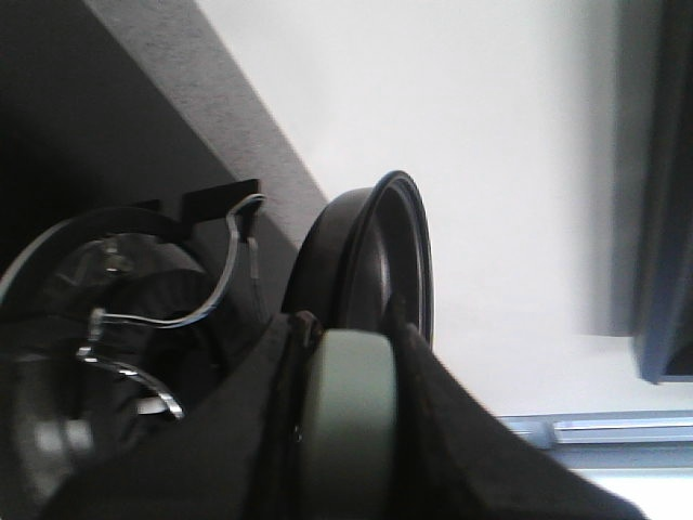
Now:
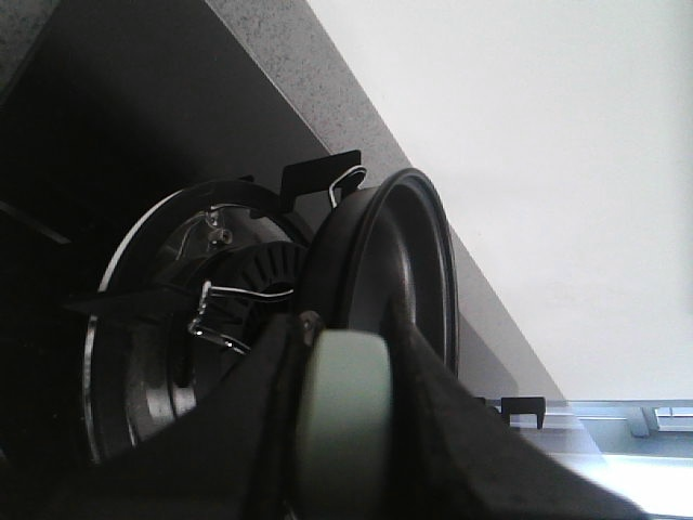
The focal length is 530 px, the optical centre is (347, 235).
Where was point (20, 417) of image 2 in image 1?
out of view
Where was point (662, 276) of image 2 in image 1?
[549, 297]
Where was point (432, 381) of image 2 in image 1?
on the gripper
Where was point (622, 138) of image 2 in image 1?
[510, 171]
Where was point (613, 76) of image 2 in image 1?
[501, 116]
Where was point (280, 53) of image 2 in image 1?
[188, 80]
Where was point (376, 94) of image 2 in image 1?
[286, 122]
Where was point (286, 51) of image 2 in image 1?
[194, 78]
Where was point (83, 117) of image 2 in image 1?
out of view
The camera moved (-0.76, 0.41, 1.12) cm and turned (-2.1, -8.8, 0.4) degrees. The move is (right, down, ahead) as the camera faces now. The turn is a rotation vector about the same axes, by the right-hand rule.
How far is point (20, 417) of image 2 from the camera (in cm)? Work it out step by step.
In image 1: out of view, so can't triangulate
Estimated depth ~ 18.0 cm
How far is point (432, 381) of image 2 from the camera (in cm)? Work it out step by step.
In image 1: it moves with the camera, so can't triangulate
Estimated depth ~ 8.5 cm
